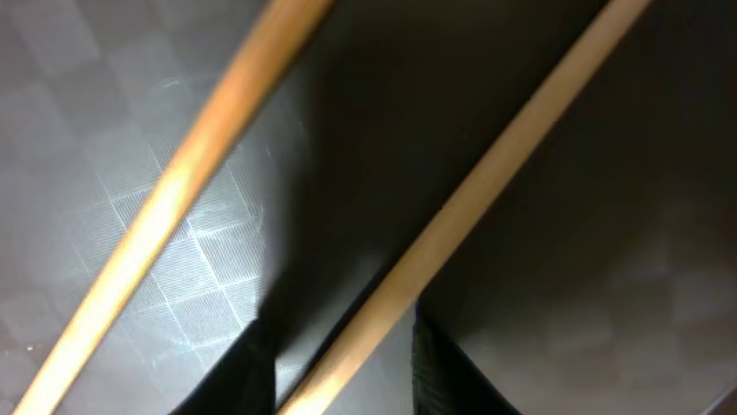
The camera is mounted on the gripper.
Input: depth of the surface at (543, 337)
Give it in cm.
Output: Approximately 9.6 cm.
Input: How much distance separates the camera from the surface at (646, 395)? Give it in cm.
Output: I'd say 10.2 cm.
Input: Looking at this photo, what's the depth of the surface at (356, 195)? Give it in cm.
Output: The surface at (356, 195) sits about 8.4 cm away.
Input: Compute the depth of the surface at (134, 407) in camera coordinates. Give it in cm.
Output: Estimated at 10.3 cm.
Input: what depth is the surface at (546, 246) at
Give it in cm.
Output: About 8.9 cm.
Input: Let me know whether the surface at (509, 248) is farther from the camera than 4 cm. Yes or no?
Output: Yes.
Input: How far away from the viewer does the surface at (329, 381) sit? Give it in cm.
Output: The camera is 9.6 cm from the surface at (329, 381).
Input: Could you tell me how far apart the surface at (356, 195) and the surface at (546, 246) really are? Give it in cm.
Output: I get 3.9 cm.
